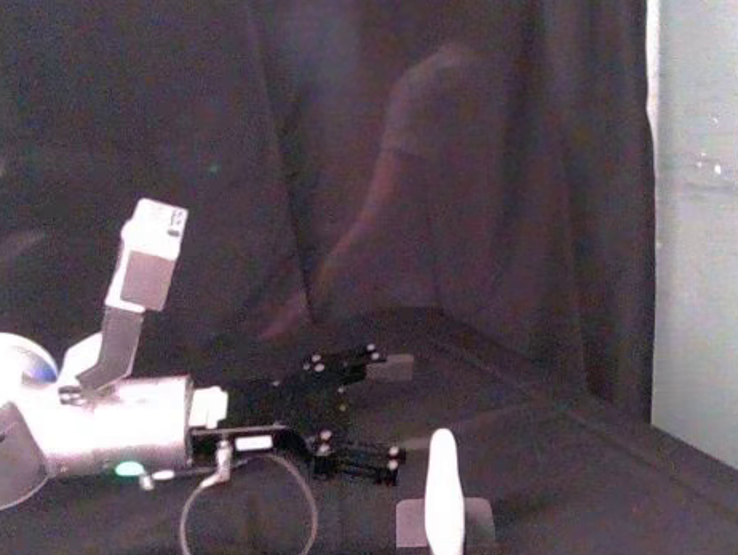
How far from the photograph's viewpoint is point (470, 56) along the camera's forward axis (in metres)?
0.841

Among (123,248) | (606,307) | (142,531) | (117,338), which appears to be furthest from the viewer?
(606,307)

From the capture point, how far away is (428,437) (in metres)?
0.582

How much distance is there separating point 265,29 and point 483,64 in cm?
28.9

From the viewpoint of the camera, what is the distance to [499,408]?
0.623 metres

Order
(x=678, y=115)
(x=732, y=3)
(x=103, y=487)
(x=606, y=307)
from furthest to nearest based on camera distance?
(x=606, y=307)
(x=678, y=115)
(x=732, y=3)
(x=103, y=487)

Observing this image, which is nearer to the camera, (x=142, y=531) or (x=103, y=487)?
(x=142, y=531)

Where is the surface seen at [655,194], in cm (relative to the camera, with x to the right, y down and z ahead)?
(40.6, -11.8, 87.0)

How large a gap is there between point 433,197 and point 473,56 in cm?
19.8

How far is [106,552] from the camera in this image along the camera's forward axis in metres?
0.481

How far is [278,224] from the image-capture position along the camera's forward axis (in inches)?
33.70

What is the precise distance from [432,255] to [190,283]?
0.341 meters

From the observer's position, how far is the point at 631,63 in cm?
81.1

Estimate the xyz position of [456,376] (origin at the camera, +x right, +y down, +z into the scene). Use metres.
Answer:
(0.099, 0.112, 0.705)

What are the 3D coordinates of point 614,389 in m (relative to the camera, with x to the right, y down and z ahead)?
(0.371, 0.169, 0.929)

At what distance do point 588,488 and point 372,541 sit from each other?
0.173m

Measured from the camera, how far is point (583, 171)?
0.874 meters

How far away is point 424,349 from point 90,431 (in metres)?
0.475

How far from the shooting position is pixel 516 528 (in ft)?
1.481

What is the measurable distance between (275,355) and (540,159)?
0.456 m

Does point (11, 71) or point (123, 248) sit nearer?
point (123, 248)

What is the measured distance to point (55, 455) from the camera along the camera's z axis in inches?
15.03

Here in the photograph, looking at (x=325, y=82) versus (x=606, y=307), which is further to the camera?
(x=606, y=307)
